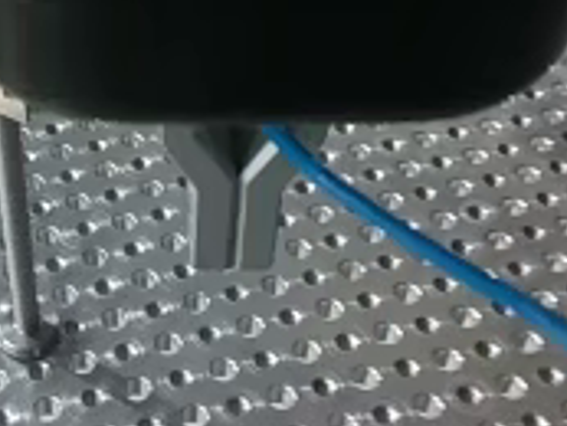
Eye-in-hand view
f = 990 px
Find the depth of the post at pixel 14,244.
The post at pixel 14,244 is at a depth of 0.281 metres.
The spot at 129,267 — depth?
The scene depth at the spot at 129,267 is 0.343 metres.
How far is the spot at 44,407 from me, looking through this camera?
The range from the camera to the spot at 44,407 is 0.301 metres.
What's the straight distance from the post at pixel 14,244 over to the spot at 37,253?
The estimated distance from the spot at 37,253 to the post at pixel 14,244 is 0.062 metres.
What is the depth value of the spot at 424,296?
The distance from the camera to the spot at 424,296 is 0.350 metres.
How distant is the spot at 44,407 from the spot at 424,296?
The distance of the spot at 424,296 from the spot at 44,407 is about 0.134 metres.
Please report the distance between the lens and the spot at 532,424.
Seen from the camera, the spot at 532,424 lies at a depth of 0.322 metres.
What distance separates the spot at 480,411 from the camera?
The camera's distance to the spot at 480,411 comes out to 0.319 metres.
